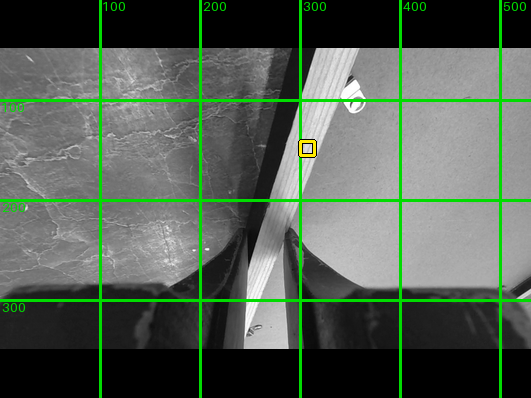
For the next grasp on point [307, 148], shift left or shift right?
right
